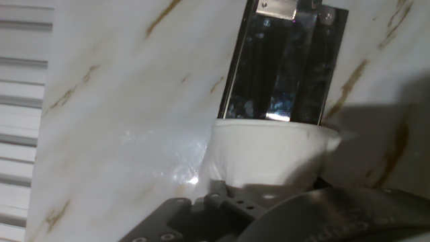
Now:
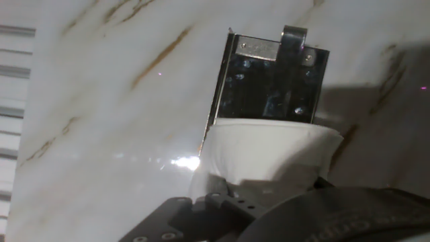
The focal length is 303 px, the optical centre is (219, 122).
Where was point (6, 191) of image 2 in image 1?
[31, 138]
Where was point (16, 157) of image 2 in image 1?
[41, 107]
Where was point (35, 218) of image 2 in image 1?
[59, 162]
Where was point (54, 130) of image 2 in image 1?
[75, 79]
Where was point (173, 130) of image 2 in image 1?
[188, 73]
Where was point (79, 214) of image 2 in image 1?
[100, 157]
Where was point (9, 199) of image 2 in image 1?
[34, 146]
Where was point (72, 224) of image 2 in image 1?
[94, 166]
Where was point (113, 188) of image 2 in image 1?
[132, 131]
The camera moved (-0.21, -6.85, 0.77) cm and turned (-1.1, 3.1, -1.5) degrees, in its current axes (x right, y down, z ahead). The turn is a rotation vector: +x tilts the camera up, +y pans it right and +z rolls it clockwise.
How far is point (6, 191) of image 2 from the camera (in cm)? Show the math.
Match in image 1: (31, 138)
Lens distortion: small
With the camera's turn undone = (31, 138) rotated by (1.1, -3.1, 1.5) degrees = (7, 127)
Disparity in y = 127 − 191 = -64 px
Pixels from centre = 127 − 122 = 5 px
Depth = (focal length × move down − pixels from centre × move ahead) ÷ disparity = (303 × (-6.85) − 5 × 0.77) ÷ (-64) = (-2075.55 − 3.85) ÷ (-64) = -2079.4 ÷ (-64) = 32.5 cm
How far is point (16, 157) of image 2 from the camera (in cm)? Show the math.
Match in image 1: (41, 107)
Lens distortion: small
With the camera's turn undone = (41, 107) rotated by (1.1, -3.1, 1.5) degrees = (19, 96)
Disparity in y = 96 − 157 = -61 px
Pixels from centre = 96 − 122 = -26 px
Depth = (focal length × move down − pixels from centre × move ahead) ÷ disparity = (303 × (-6.85) − (-26) × 0.77) ÷ (-61) = (-2075.55 − (-20.02)) ÷ (-61) = -2055.53 ÷ (-61) = 33.7 cm
